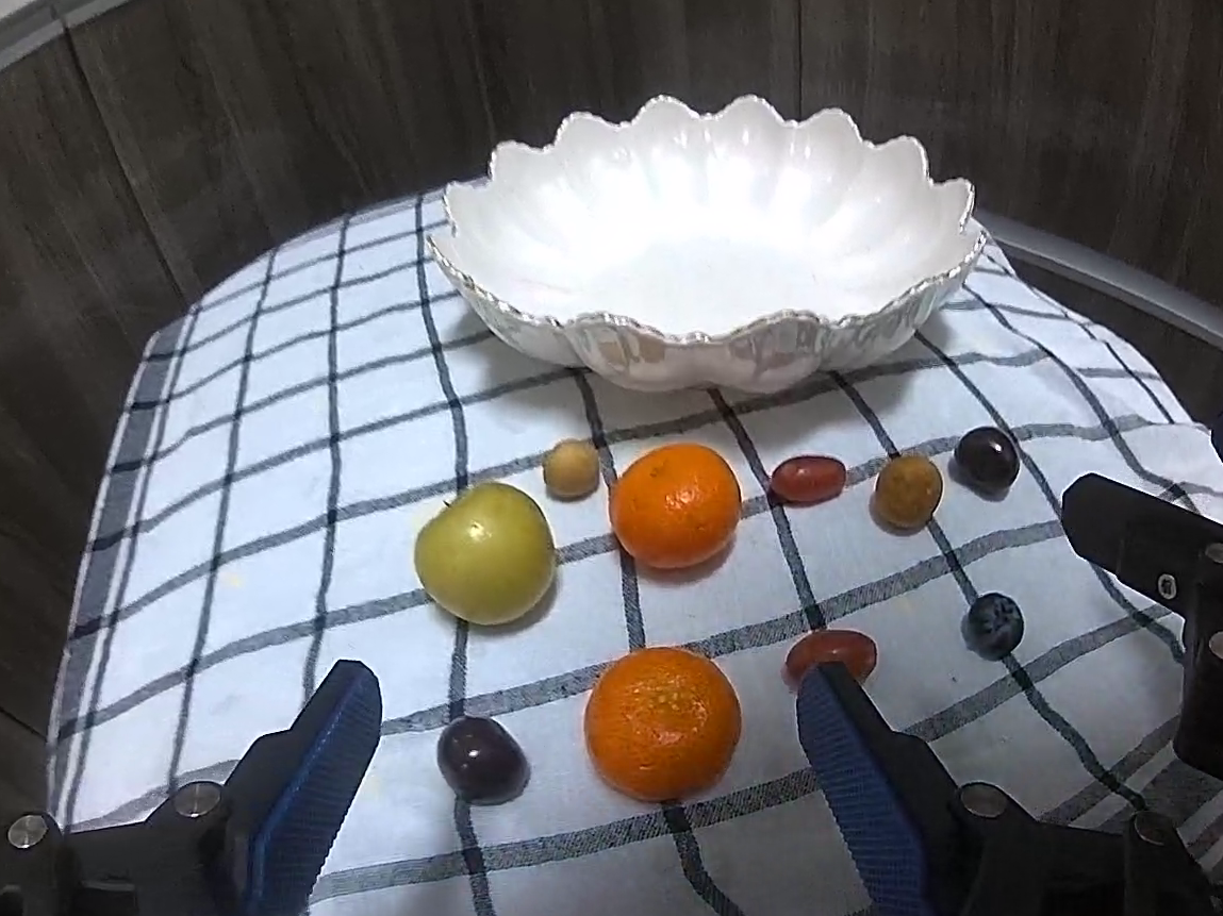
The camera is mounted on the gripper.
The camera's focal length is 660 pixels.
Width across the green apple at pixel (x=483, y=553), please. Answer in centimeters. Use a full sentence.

In reality, the green apple at pixel (x=483, y=553) is 4.7 centimeters wide.

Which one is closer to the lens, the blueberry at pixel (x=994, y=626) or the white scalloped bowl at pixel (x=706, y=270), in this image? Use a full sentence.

The blueberry at pixel (x=994, y=626) and the white scalloped bowl at pixel (x=706, y=270) differ in depth, and the closer of them is the blueberry.

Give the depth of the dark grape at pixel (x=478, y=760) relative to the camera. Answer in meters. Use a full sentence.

The depth of the dark grape at pixel (x=478, y=760) is 0.178 meters.

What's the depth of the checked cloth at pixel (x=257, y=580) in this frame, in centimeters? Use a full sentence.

Relative to the camera, the checked cloth at pixel (x=257, y=580) sits at a depth of 25.7 centimeters.

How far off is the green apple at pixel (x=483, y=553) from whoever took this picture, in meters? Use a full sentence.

The distance from the camera to the green apple at pixel (x=483, y=553) is 0.206 meters.

